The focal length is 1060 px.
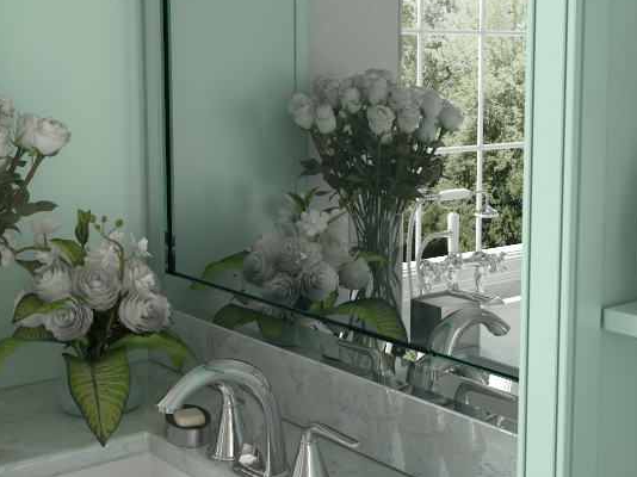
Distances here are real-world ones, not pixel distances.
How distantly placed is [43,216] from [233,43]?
544mm

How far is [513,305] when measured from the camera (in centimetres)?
151

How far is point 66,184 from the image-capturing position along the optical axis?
2191mm

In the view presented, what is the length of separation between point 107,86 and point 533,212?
4.90 feet

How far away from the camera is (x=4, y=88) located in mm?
2084

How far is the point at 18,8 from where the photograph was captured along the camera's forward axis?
2.08 m

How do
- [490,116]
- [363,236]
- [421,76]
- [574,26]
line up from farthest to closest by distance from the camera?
[363,236] → [421,76] → [490,116] → [574,26]

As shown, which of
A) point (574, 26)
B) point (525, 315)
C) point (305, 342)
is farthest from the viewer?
point (305, 342)

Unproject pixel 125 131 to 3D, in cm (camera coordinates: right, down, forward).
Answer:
(-41, -23, 226)

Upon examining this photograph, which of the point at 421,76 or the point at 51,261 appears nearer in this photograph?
the point at 421,76

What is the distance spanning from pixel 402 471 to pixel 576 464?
84cm

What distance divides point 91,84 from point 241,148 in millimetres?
401

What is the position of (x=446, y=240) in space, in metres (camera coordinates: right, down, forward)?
(0.19, 0.00, 1.61)

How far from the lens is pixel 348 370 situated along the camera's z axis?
1808mm

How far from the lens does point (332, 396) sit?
185 cm

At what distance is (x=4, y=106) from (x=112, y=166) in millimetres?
410

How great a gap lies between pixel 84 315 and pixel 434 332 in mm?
671

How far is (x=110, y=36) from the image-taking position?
86.9 inches

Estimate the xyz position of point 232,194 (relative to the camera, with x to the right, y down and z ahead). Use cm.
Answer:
(-17, -9, 206)

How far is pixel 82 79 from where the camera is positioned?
2.18m

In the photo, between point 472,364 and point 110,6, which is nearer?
point 472,364

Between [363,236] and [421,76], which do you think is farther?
[363,236]

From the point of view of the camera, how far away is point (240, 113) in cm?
201
